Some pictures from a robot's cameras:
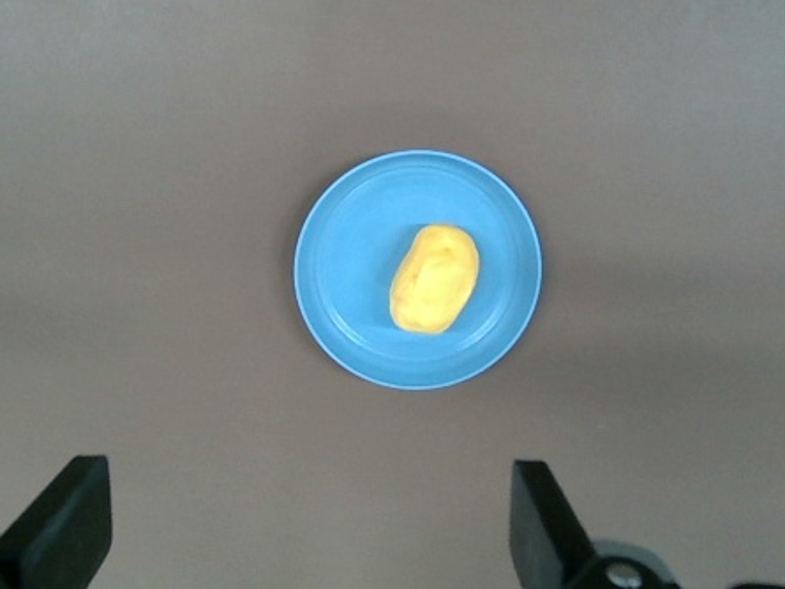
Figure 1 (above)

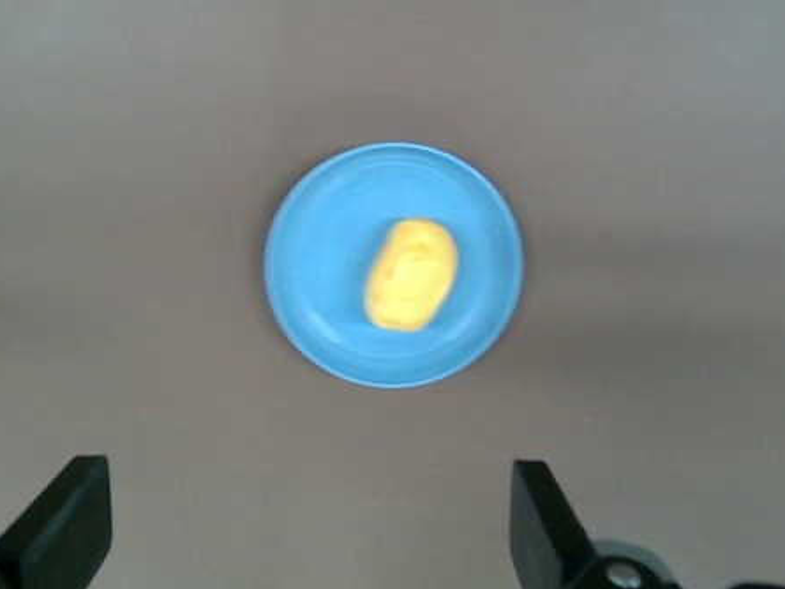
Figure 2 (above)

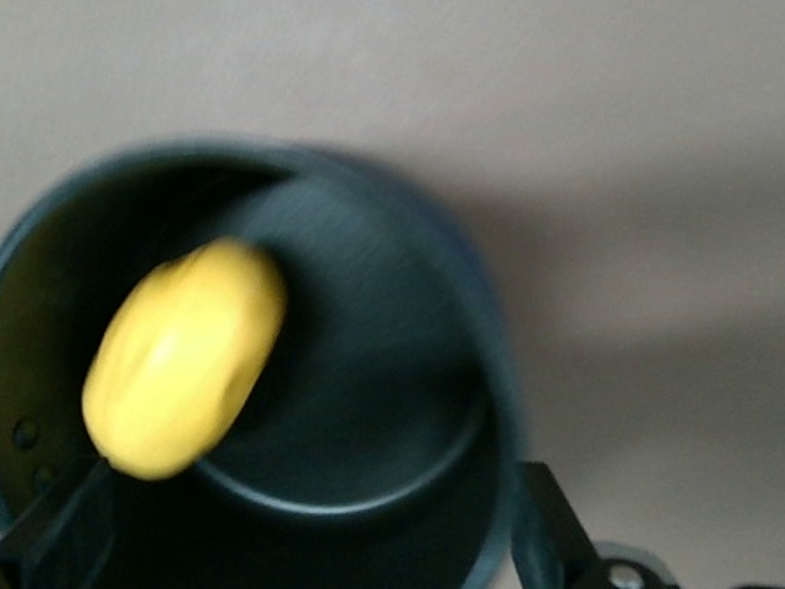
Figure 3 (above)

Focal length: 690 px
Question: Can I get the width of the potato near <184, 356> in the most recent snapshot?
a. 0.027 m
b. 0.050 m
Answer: b

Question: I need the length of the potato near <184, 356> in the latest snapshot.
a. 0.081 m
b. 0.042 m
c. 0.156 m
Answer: a

